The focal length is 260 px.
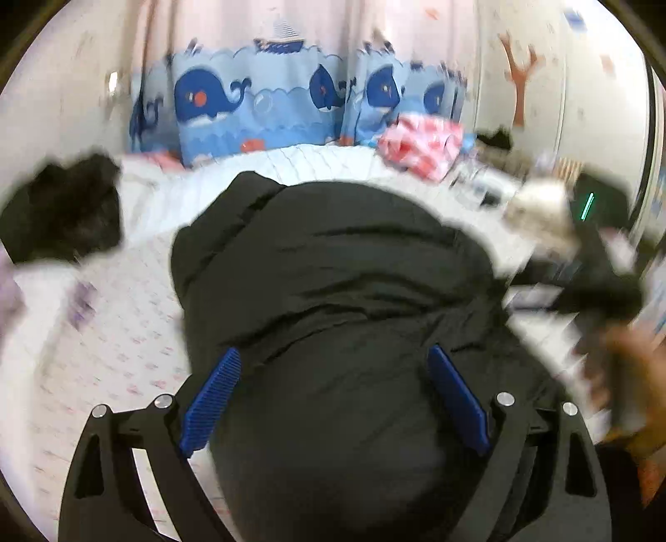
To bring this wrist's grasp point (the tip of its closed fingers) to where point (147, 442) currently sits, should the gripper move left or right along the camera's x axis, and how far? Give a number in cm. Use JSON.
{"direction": "left", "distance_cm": 5.0}

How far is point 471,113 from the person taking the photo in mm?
1249

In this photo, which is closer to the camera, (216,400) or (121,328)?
(216,400)

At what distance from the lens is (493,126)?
1.21 metres

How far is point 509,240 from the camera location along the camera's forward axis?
0.46 m

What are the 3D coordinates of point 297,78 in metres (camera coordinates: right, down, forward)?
(-0.140, -0.788, 0.763)

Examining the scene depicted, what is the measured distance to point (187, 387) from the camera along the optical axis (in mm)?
75

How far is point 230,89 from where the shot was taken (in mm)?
678

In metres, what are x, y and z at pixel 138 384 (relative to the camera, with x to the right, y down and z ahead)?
(-0.217, 0.114, 0.210)

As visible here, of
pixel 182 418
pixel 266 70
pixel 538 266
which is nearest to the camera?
pixel 182 418

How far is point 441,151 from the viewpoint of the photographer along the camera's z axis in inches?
30.83

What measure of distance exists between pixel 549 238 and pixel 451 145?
0.55m

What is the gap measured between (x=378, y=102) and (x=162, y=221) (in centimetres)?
89.0

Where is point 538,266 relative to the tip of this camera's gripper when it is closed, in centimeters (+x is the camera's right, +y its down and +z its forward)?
(14.6, -4.6, 1.0)

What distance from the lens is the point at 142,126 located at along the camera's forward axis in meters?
0.63

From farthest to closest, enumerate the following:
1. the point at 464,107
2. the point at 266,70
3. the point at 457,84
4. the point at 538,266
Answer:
the point at 464,107
the point at 457,84
the point at 266,70
the point at 538,266

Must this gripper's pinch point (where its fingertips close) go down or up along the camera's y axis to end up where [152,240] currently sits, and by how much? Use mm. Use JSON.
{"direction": "up", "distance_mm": 126}

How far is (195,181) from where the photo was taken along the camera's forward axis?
0.64m

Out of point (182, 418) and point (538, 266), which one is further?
point (538, 266)

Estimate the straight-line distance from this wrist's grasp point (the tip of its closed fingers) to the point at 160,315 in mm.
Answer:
293

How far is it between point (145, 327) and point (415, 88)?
1371 mm

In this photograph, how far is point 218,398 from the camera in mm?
81

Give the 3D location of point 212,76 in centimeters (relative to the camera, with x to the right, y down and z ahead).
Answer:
(-42.2, -71.8, 61.3)

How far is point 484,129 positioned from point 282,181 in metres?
1.50

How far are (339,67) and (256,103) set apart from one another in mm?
423

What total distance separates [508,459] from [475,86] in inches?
74.96

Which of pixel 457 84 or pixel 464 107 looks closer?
pixel 457 84
